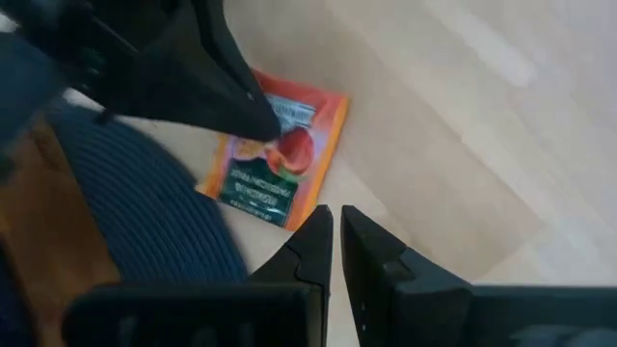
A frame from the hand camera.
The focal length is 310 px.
Query: distance camera point (56, 260)
Use mm.
Result: ~164 mm
Query: How far does the camera sit from point (302, 100)? Use mm.
Result: ~172 mm
Query: quick q: point (456, 213) under 60 mm from the cam? (yes/no)
Result: no
Query: When you look at this picture and think about how far things are from the camera, which would you say is nearer, point (295, 72) or point (502, 202)?
Result: point (502, 202)
Query: Guess how far point (156, 123) is from the lens. Use mm.
Result: ~198 mm
Query: how far point (405, 200) from point (56, 260)
Use mm.
Result: ~185 mm
Query: Please tell me the depth of point (405, 200) as seen from the camera. Use mm.
Result: ~155 mm
Query: How far do you reckon point (456, 213) is from point (295, 72)? Use mm.
Result: ~112 mm
